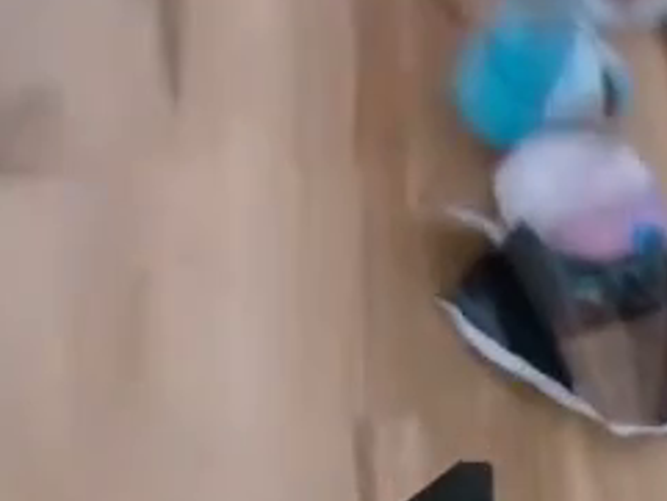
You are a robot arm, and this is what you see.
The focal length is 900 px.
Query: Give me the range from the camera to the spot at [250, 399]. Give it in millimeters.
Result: 240 millimeters
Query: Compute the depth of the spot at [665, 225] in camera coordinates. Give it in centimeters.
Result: 23.3 centimeters
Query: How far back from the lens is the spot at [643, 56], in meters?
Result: 0.293 meters
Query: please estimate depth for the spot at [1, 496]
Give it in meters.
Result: 0.228 meters
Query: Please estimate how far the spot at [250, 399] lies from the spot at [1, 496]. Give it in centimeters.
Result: 6.0 centimeters
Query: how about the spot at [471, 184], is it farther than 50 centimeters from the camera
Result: nope
